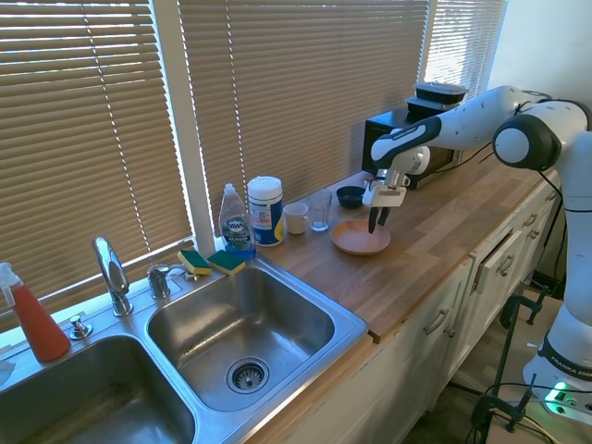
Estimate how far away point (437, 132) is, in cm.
89.9
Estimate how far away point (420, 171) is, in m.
1.096
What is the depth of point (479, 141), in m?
0.862
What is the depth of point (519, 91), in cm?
77.6
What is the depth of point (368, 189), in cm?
115.5
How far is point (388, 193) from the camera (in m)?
1.218
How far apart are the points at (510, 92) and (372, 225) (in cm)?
56.8
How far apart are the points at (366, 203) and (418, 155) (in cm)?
20.8
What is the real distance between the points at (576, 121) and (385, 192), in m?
0.559
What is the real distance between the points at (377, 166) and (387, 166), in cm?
2.9
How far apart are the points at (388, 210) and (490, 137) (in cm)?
46.4
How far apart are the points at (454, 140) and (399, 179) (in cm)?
30.1
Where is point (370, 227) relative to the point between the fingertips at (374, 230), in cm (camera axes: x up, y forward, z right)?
1.3, -3.0, -1.9
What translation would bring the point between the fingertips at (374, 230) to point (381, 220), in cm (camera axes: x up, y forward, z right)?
3.5, 0.6, 2.7
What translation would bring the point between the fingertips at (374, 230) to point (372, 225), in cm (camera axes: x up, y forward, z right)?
1.9, -3.7, -1.4
